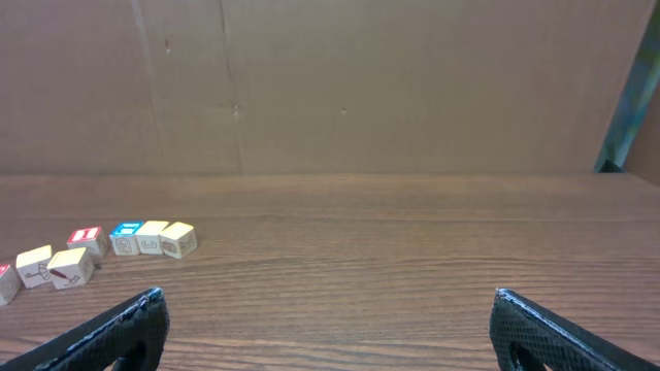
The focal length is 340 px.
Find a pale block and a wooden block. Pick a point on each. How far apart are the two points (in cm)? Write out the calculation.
Pale block: pixel (177, 237), depth ≈ 39.7 cm
Wooden block: pixel (72, 264), depth ≈ 35.5 cm
Offset across the image ≈ 9.8 cm
Depth offset = 39.7 − 35.5 = 4.2 cm
Distance = √(offset across the image² + depth offset²) = √(9.8² + 4.2²) = 10.7 cm
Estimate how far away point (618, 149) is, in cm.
59.8
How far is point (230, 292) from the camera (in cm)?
35.5
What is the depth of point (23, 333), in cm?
31.1
